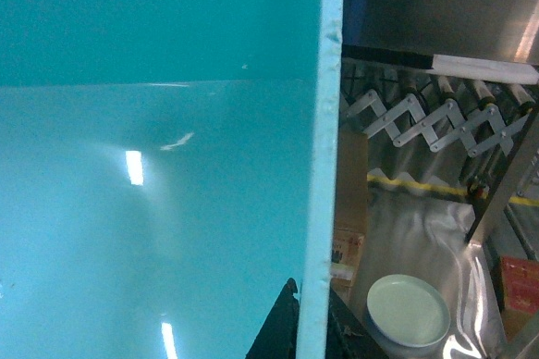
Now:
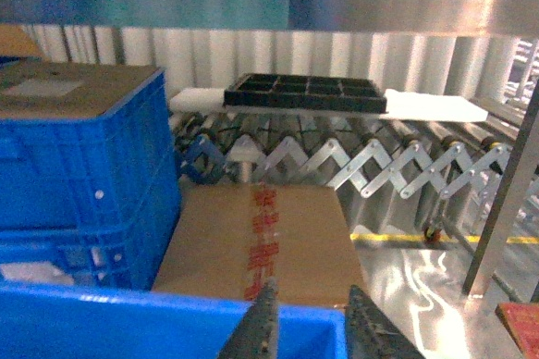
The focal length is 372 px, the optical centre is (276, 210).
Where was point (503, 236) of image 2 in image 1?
[506, 196]
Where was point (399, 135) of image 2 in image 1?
[441, 92]
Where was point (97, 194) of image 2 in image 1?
hidden
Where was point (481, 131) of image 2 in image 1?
[525, 95]
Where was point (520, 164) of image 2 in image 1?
[531, 131]
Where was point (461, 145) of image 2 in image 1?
[495, 108]
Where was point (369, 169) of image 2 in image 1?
[404, 121]
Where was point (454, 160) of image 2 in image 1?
[486, 121]
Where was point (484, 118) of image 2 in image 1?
[536, 82]
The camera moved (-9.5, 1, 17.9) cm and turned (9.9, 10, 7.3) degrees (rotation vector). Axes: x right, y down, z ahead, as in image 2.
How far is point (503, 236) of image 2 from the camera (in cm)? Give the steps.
Same point in image 1: (506, 196)
Lens distortion: small
With the camera's turn undone = (506, 196) rotated by (-9.9, -10, -7.3) degrees = (425, 236)
Shift in x = 425 - 503 = -78 px
Pixels from centre = 425 - 276 = 149 px
Depth = (focal length · move right - pixels from centre · move ahead) / shift = (372 · (-9.5) - 149 · 17.9) / (-78) = (-3534 - 2667.1) / (-78) = -6201.1 / (-78) = 79.5 cm
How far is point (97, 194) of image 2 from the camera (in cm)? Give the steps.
Same point in image 1: hidden, so can't triangulate
Depth ≈ 51.0 cm
